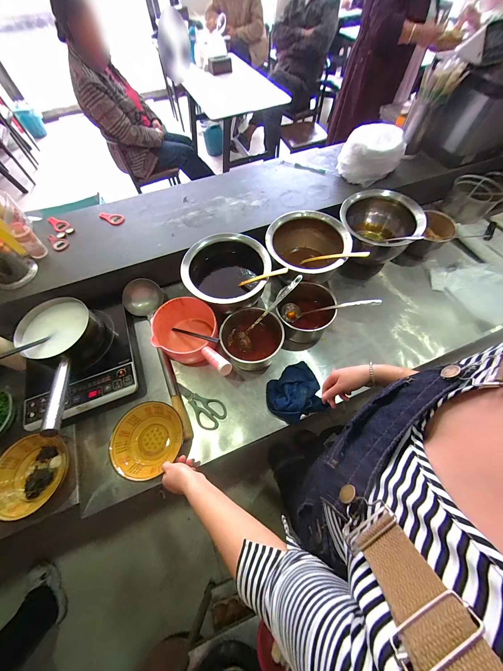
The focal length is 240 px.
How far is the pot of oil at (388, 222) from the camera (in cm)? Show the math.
Endpoints: (340, 220), (426, 220)
True size ≈ 29.4 cm
Apparent size = 426 - 340 = 86 px
Distance from the camera = focal length * true size / apparent size = 240 * 29.4 / 86 = 82.0 cm
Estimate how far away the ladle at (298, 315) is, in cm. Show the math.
Endpoints: (283, 314), (379, 305)
True size ≈ 27.7 cm
Apparent size = sqrt((379 - 283)^2 + (314 - 305)^2) = 96 px
Distance from the camera = focal length * true size / apparent size = 240 * 27.7 / 96 = 69.2 cm
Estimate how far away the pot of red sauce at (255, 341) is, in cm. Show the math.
Endpoints: (219, 338), (284, 338)
True size ≈ 18.9 cm
Apparent size = 284 - 219 = 65 px
Distance from the camera = focal length * true size / apparent size = 240 * 18.9 / 65 = 69.8 cm
